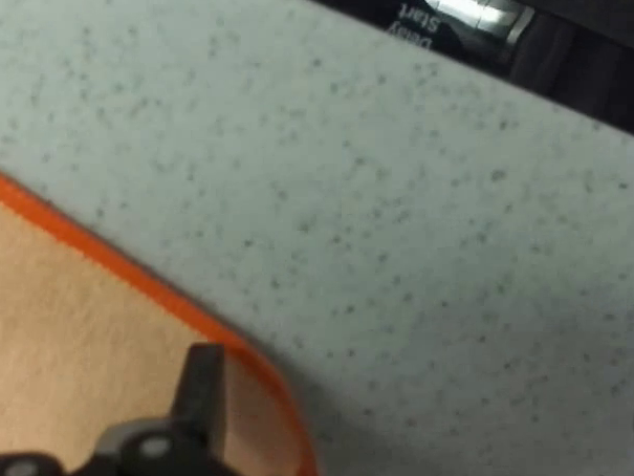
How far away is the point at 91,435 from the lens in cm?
17.4

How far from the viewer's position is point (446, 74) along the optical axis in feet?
0.529

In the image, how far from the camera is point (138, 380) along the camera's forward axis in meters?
0.172

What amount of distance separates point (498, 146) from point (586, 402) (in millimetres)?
65

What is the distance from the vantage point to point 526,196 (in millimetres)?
168

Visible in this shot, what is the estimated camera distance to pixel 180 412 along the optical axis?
0.126 metres

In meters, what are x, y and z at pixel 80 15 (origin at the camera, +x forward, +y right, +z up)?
(0.152, -0.047, 0.044)

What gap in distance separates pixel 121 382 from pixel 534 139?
10.5 cm

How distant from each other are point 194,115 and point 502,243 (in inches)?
2.82

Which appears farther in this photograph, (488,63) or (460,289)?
(488,63)

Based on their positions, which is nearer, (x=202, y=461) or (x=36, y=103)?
(x=202, y=461)

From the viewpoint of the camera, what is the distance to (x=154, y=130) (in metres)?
0.159

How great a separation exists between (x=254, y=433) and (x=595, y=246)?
8.7 centimetres

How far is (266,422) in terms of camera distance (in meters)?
0.175

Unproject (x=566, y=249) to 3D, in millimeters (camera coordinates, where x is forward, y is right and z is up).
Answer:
(171, 54, -3)

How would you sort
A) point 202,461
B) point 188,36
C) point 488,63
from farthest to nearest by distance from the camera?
point 488,63 > point 188,36 > point 202,461

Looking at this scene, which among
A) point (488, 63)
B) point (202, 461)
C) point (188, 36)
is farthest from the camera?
point (488, 63)

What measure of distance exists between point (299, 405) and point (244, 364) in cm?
1.7

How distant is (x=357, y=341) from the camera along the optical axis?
0.174m

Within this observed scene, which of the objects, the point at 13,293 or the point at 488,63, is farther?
the point at 488,63

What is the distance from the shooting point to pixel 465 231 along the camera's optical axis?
0.554ft

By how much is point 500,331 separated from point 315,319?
42mm

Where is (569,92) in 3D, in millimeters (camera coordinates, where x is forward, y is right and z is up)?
(223, 71, 41)
